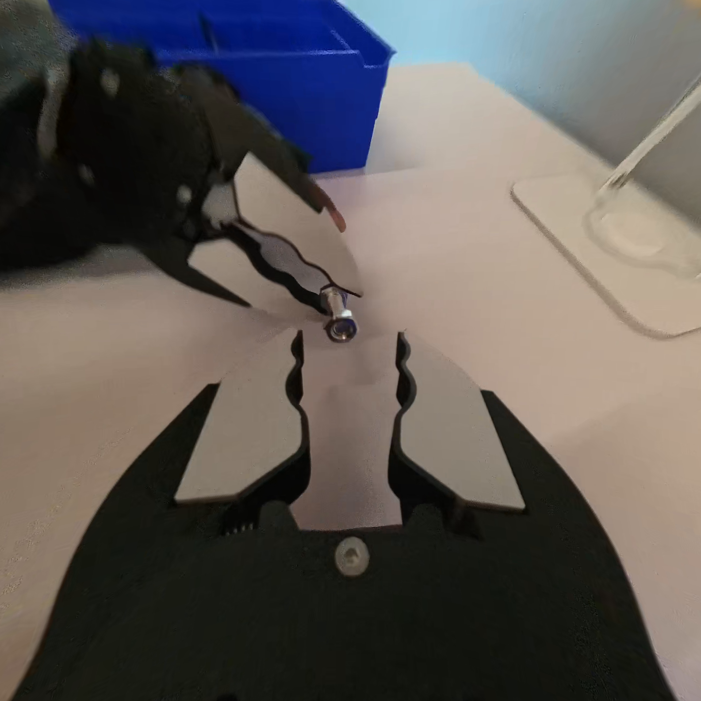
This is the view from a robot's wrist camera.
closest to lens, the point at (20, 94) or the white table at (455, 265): the point at (20, 94)
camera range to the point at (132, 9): 11.9 in
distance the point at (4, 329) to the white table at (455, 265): 13.5 in
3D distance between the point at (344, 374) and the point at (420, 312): 3.3 in
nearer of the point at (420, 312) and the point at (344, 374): the point at (344, 374)
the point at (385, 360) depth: 8.4 in
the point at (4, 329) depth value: 7.8 in
